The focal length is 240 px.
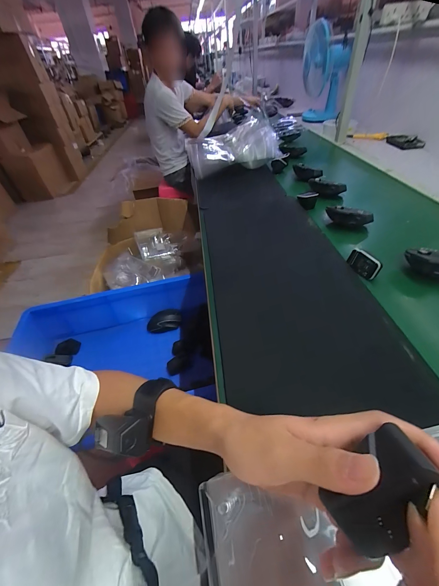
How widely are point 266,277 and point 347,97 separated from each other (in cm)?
92.3

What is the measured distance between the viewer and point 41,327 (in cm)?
75.1

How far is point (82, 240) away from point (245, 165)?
188.0 centimetres

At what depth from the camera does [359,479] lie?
13.2 cm

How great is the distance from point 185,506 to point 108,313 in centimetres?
57.0

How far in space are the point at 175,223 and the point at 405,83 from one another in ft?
4.41

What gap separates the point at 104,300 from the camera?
0.75 m

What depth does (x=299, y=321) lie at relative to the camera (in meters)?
0.71

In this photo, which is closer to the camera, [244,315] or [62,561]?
[62,561]

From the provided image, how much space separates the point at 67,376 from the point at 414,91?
188.7 cm

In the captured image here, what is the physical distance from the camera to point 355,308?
60.4 centimetres

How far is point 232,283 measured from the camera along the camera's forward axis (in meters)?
0.67

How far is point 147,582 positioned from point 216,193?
0.89 meters

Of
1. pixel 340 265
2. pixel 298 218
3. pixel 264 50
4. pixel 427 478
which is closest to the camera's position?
pixel 427 478

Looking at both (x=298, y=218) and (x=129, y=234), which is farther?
(x=129, y=234)

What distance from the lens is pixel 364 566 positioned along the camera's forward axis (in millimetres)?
140

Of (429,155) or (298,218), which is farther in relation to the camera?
(429,155)

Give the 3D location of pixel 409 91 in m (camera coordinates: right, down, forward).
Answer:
(0.973, -1.030, 1.247)

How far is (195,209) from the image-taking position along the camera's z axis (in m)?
1.09

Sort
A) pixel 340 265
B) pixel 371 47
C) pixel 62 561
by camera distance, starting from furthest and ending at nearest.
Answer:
pixel 371 47 > pixel 340 265 > pixel 62 561

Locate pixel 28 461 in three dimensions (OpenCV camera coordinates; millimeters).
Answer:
(-177, 156, 226)

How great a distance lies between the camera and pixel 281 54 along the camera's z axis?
1.51 metres

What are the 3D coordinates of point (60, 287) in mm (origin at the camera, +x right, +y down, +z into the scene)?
(-1161, -44, 1783)
